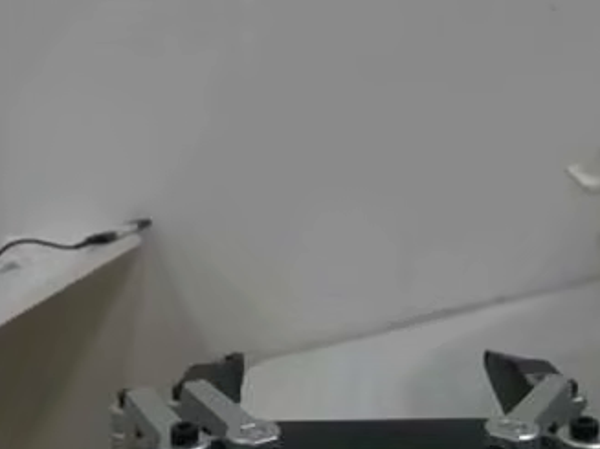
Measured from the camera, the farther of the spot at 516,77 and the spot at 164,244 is the spot at 164,244.
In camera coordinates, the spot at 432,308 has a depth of 0.758 metres.
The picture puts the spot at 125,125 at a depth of 0.781 metres.
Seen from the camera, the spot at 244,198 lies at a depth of 0.772 metres.
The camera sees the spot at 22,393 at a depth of 0.892 metres.
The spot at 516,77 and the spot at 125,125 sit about 0.484 metres from each other.
